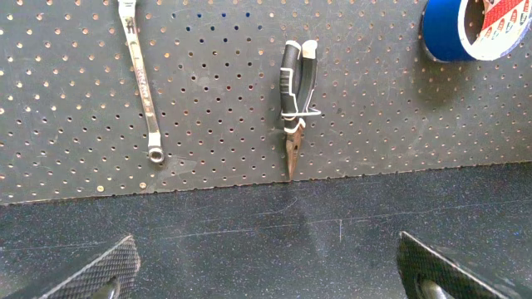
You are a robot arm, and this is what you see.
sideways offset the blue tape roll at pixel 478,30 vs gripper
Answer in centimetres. 24.6 centimetres to the right
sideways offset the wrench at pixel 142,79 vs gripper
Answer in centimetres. 14.1 centimetres to the left
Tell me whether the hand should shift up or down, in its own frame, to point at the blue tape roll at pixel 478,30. up
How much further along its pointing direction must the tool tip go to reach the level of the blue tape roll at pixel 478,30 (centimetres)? 30.3 centimetres
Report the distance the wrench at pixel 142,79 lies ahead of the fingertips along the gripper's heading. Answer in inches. 8.4 inches
